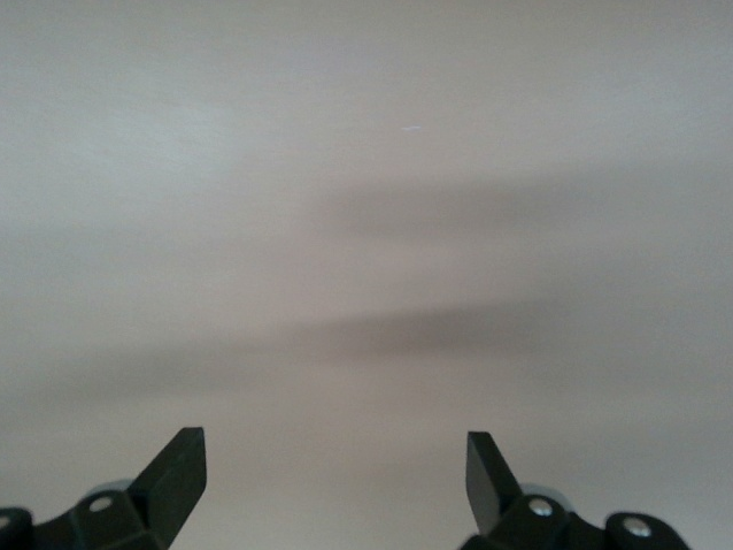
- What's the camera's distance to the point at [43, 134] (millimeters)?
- Approx. 263 mm.
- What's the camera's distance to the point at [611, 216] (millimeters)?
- Approx. 283 mm.
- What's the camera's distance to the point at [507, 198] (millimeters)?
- Approx. 279 mm.
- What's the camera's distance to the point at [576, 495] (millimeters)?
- Approx. 335 mm.
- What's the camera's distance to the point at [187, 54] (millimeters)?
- Approx. 254 mm.
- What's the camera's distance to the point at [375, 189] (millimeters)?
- Approx. 275 mm.
